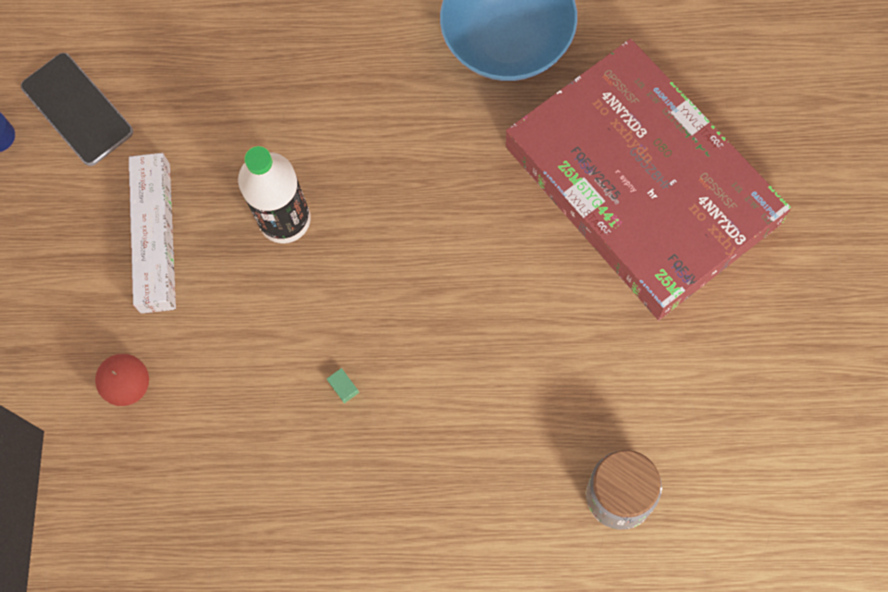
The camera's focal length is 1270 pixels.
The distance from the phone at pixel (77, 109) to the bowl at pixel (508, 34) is 1.9 feet.
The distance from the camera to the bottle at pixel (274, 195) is 4.8 feet.
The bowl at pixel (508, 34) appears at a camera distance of 5.5 feet.
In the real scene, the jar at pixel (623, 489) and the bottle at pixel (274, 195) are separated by 1.7 feet, point to point.
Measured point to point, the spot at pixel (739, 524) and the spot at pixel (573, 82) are 1.9 feet apart.
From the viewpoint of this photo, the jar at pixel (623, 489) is 4.6 feet away.
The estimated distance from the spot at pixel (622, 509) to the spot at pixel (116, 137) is 2.6 feet.
